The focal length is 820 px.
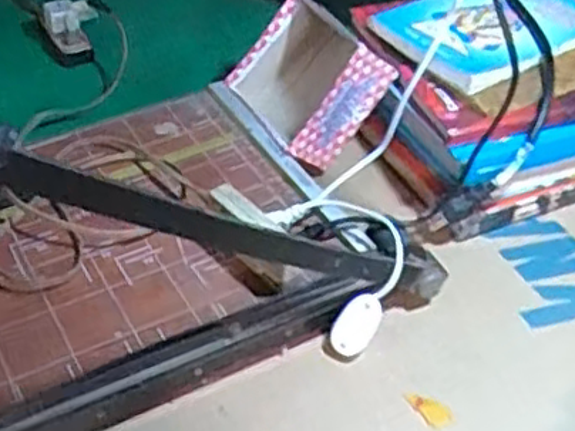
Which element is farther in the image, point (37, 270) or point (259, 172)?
point (259, 172)

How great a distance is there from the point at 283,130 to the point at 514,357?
371mm

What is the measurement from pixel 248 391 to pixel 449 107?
1.021 feet

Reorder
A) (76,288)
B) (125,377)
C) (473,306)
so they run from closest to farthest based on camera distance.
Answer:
(125,377) → (76,288) → (473,306)

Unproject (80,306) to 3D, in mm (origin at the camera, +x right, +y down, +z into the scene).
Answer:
(-165, 73, 641)

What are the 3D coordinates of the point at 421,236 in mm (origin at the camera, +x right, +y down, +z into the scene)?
(119, 19, 755)

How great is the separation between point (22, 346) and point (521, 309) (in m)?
0.41

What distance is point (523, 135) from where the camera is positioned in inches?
29.24

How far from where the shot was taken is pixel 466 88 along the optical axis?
0.75m

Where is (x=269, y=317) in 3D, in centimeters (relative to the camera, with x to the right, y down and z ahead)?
(-1.5, 7.9, 64.1)

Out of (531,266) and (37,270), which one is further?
(531,266)

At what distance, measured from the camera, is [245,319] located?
631 millimetres

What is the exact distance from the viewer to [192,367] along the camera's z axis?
2.034 ft

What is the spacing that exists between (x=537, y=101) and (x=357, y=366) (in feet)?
0.94

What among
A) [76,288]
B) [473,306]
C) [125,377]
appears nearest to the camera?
[125,377]

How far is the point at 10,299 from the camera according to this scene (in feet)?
2.10

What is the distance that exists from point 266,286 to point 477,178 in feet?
0.68

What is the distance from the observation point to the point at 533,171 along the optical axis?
761 mm

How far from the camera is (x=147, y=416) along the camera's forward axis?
0.62 metres

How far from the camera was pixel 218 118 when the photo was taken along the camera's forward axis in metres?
0.81

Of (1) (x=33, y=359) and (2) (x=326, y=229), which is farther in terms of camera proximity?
(2) (x=326, y=229)

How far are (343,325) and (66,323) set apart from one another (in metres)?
0.22

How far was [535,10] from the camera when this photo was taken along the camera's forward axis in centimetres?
81.8
